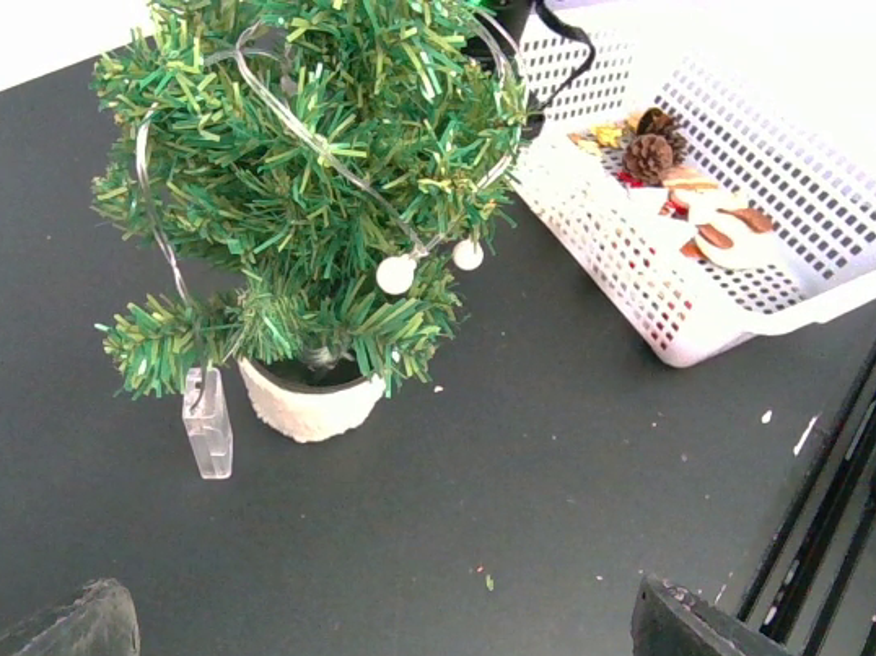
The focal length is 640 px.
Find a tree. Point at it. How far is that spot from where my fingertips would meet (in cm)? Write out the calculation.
Where the fingertips would meet: pixel (386, 617), depth ≈ 9.6 cm
Tree: pixel (402, 114), depth ≈ 22.9 cm
Ahead = object depth - fingertip depth = 22.9 - 9.6 = 13.3 cm
Right of the fingertips ≈ 0.7 cm
Down from the fingertips ≈ -13.4 cm
Distance = √(ahead² + right² + down²) = √(13.3² + 0.7² + (-13.4)²) = 18.9 cm
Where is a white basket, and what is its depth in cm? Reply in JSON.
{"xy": [702, 65], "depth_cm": 57.3}
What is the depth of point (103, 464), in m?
0.39
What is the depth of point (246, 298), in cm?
25.0
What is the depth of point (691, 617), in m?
0.08
